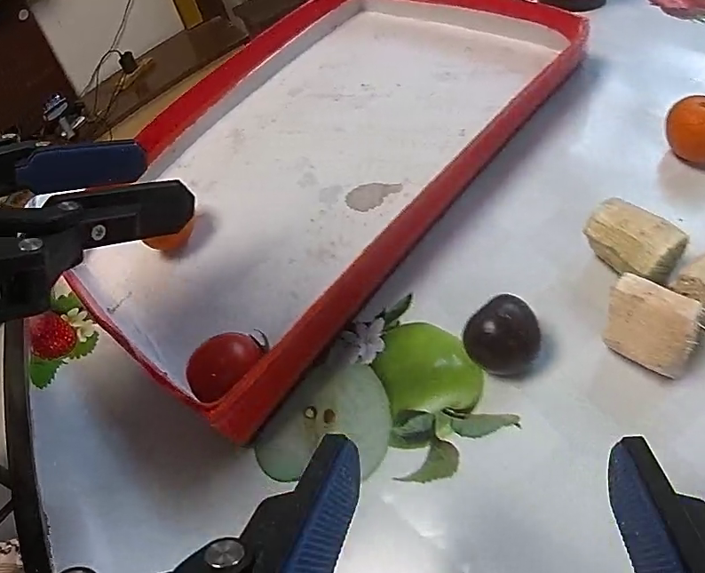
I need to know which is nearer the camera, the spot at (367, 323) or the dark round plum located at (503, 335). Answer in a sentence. Of the two, the spot at (367, 323) and the dark round plum located at (503, 335), the one nearest the camera is the dark round plum located at (503, 335).
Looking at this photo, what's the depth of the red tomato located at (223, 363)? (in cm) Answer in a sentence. The z-distance from the camera to the red tomato located at (223, 363) is 20.2 centimeters.
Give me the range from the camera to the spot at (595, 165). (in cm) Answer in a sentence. The picture puts the spot at (595, 165) at a depth of 24.6 centimeters.
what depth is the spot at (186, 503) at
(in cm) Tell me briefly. The depth of the spot at (186, 503) is 20.2 centimeters.
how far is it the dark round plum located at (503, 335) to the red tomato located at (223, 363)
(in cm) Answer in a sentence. A string stretched from the dark round plum located at (503, 335) to the red tomato located at (223, 363) would measure 10.4 centimeters.
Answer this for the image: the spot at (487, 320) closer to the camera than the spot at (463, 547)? No
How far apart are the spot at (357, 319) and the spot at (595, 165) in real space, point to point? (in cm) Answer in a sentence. The vector from the spot at (357, 319) to the spot at (595, 165) has a length of 13.8 centimeters.
